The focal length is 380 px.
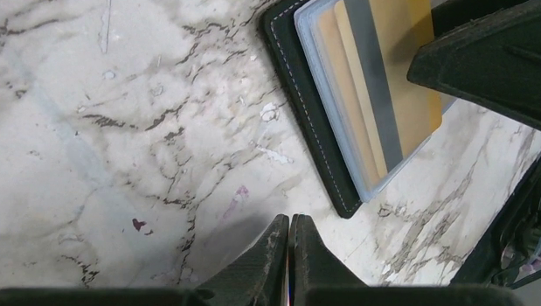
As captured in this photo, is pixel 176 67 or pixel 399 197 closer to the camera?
pixel 176 67

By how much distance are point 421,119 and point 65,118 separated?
0.517ft

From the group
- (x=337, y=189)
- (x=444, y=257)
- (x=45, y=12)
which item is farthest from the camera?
(x=444, y=257)

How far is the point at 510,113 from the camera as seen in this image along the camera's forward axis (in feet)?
0.458

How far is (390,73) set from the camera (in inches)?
6.63

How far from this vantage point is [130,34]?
4.48 inches

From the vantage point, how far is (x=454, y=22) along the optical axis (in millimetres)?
173

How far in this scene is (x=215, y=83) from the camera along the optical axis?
0.434 ft

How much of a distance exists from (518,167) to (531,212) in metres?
0.059

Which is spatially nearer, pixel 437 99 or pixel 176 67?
pixel 176 67

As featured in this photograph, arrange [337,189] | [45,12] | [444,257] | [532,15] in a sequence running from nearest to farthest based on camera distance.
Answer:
[45,12]
[532,15]
[337,189]
[444,257]

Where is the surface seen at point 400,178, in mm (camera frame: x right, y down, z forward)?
(76, 15, 213)

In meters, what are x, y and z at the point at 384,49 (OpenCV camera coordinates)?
(0.050, -0.045, 0.163)

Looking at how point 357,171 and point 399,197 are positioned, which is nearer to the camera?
point 357,171

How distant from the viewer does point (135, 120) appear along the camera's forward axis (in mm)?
119

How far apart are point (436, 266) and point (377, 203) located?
0.351 ft

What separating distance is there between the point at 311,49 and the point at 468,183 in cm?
19.8

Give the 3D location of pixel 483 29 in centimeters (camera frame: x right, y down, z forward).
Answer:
(7.7, -4.5, 13.1)

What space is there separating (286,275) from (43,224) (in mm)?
70

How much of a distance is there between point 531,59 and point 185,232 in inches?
5.48

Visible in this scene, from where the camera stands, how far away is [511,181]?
331 mm

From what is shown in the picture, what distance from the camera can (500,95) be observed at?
0.463ft

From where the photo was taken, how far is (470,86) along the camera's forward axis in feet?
0.472
